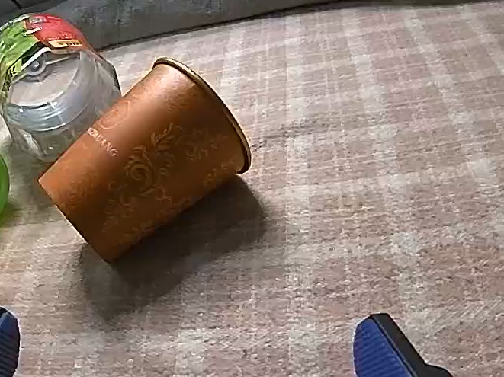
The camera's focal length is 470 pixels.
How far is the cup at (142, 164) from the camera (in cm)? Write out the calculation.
True size ≈ 8.4 cm
Edges: (72, 224), (220, 99)
Size in the image = sqrt((220 - 72)^2 + (224 - 99)^2) = 194 px
Depth = focal length * true size / size in the image = 470 * 8.4 / 194 = 20.4 cm
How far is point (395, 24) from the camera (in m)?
0.307
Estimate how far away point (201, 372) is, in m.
0.176
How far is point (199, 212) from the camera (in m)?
0.237
